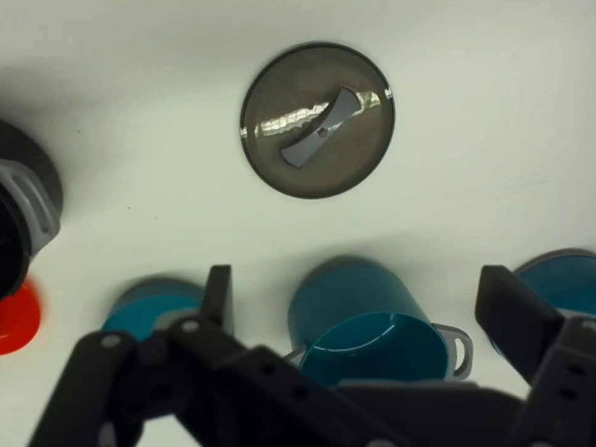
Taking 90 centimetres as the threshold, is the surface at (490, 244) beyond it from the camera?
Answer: no
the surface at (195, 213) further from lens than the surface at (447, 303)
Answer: no
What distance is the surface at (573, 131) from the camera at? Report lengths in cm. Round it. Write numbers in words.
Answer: thirty-eight centimetres
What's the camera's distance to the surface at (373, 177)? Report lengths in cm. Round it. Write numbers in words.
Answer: thirty-seven centimetres
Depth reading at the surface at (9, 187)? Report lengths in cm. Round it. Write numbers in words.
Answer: twenty-four centimetres
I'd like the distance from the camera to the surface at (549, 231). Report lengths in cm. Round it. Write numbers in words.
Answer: forty-two centimetres
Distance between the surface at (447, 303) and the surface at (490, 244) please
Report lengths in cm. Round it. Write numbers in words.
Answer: seven centimetres
